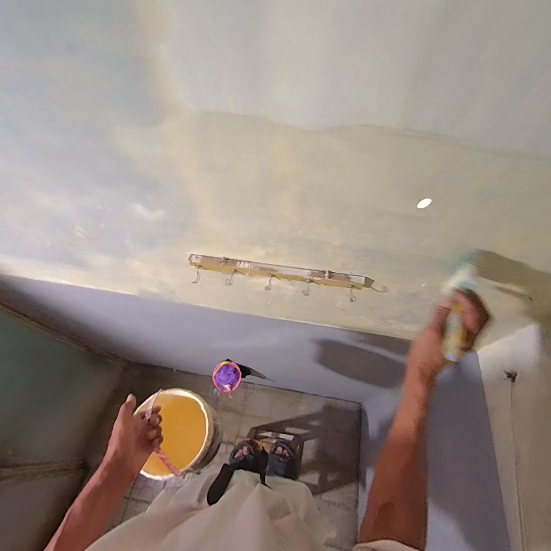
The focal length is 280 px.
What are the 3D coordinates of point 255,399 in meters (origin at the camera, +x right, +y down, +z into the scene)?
(-0.142, 0.884, 2.004)

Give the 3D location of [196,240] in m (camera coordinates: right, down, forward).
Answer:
(-0.167, -0.074, 0.593)

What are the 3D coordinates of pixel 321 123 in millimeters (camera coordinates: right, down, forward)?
(54, -179, 331)

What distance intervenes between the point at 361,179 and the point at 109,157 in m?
0.383

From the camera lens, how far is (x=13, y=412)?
1392mm

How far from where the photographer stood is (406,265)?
1.812 feet

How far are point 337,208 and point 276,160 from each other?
123 mm

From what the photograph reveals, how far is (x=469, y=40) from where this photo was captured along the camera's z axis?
0.831 ft

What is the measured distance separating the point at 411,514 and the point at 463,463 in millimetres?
766

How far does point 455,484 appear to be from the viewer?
3.030ft

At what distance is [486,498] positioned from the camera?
0.819 meters

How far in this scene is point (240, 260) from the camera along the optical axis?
2.070 ft

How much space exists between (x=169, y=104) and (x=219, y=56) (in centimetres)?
8.5

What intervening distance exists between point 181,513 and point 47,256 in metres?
0.743

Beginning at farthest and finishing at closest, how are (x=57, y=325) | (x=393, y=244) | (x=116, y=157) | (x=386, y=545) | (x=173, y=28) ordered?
1. (x=57, y=325)
2. (x=393, y=244)
3. (x=116, y=157)
4. (x=386, y=545)
5. (x=173, y=28)

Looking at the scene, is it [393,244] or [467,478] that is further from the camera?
[467,478]

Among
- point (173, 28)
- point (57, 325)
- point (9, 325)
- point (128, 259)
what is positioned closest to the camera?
point (173, 28)

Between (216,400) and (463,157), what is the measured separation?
2069 millimetres

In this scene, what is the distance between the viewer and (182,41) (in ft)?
0.934

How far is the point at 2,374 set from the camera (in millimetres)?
1335

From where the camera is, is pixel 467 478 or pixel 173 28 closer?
pixel 173 28

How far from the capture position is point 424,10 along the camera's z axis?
0.246m

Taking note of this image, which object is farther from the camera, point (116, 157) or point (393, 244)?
point (393, 244)
